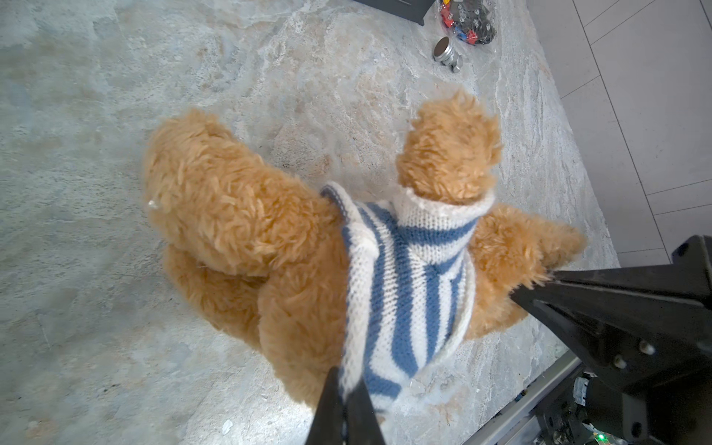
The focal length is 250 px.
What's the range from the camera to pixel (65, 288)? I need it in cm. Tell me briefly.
Somewhere near 17 centimeters.
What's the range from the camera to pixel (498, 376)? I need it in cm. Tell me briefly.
Somewhere near 31 centimeters.
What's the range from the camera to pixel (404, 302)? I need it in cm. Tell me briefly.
Somewhere near 10 centimeters.
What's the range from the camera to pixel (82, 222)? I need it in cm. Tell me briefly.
Somewhere near 18 centimeters.
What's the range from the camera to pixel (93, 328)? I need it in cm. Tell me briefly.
Somewhere near 17 centimeters.
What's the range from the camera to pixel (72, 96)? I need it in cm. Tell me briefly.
Somewhere near 19 centimeters.
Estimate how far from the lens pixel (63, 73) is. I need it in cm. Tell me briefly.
It's about 19 centimeters away.
